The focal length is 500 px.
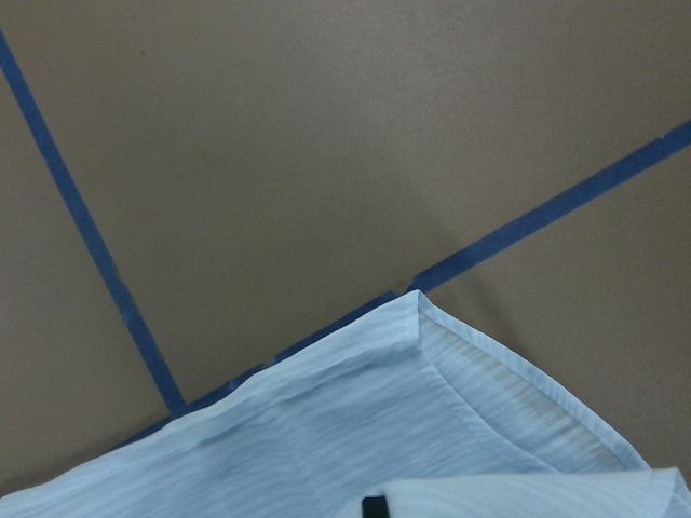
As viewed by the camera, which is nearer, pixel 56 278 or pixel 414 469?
pixel 414 469

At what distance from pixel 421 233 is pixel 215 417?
0.429 ft

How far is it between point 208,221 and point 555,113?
179 mm

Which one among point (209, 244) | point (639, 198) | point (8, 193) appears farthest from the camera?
point (8, 193)

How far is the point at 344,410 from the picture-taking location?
0.768 ft

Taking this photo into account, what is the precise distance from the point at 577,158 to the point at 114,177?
0.24 metres

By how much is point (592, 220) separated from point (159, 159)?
21.9 cm

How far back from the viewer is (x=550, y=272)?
23.0cm

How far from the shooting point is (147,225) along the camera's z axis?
0.27m

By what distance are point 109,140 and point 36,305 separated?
0.320ft

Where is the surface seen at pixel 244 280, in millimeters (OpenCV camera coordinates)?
(-52, 11, 252)

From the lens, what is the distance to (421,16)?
0.25 meters

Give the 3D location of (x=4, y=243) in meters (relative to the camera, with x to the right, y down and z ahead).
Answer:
(-0.189, -0.008, 0.275)

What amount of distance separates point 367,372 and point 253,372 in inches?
2.30

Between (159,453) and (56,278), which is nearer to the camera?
(159,453)

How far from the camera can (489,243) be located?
23.5 centimetres

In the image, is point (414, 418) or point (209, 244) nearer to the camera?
point (414, 418)

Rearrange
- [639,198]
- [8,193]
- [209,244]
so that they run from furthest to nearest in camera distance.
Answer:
[8,193] → [209,244] → [639,198]

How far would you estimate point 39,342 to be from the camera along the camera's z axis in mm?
265

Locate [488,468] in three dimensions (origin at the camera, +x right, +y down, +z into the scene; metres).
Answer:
(0.065, 0.097, 0.228)

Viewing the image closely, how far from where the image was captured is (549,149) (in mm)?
235

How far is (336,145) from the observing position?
0.827 feet

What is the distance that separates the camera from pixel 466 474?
0.749 ft
